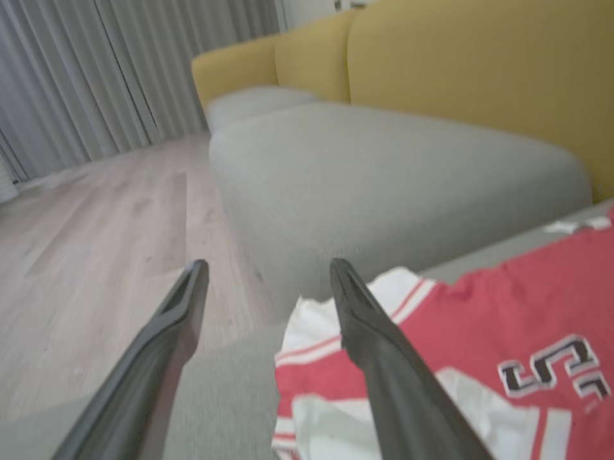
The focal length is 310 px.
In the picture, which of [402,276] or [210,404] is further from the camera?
[402,276]

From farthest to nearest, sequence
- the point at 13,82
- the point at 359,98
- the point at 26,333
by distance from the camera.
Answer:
the point at 13,82, the point at 359,98, the point at 26,333

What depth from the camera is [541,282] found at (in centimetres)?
28.5

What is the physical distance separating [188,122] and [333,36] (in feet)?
7.249

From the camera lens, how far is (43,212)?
186.2 cm

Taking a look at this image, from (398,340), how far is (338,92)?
1611 millimetres

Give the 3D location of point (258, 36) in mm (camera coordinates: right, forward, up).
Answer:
(-484, 3081, 1909)

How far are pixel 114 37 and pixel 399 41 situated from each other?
284.1 centimetres

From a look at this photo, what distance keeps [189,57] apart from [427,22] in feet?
8.968

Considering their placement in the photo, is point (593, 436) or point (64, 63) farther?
point (64, 63)

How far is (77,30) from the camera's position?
253.2 cm

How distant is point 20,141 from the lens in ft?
8.834

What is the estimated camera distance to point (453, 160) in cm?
58.0

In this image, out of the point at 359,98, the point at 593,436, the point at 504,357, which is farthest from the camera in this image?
the point at 359,98

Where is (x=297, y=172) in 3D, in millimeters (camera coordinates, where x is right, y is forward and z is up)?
(-21, 655, 120)

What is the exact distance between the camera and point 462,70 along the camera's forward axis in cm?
84.1

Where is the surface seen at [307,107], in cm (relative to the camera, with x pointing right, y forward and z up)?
(-0.2, 121.3, 46.6)

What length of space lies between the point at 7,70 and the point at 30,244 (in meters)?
2.196

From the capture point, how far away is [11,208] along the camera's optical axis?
6.788 feet

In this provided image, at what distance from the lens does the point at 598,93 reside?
0.578 m

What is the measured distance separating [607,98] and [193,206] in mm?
1454

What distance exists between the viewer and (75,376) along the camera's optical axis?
0.703 metres

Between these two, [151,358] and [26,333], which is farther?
[26,333]
